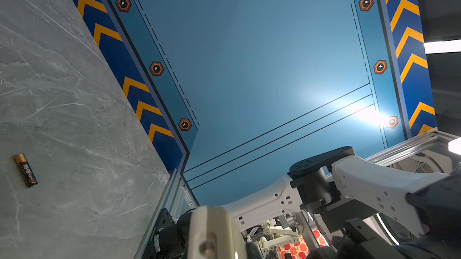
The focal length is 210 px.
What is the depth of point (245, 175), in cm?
80.6
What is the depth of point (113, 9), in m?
0.641
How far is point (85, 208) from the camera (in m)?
0.352
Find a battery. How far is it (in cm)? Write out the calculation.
Pixel: (19, 158)
Edge pixels: (18, 154), (32, 185)
Size in the image = √((32 − 18)² + (185 − 154)²) = 34 px
Real size ≈ 4.3 cm
Distance from the camera = focal length × real size ÷ size in the image = 210 × 4.3 ÷ 34 = 26.6 cm
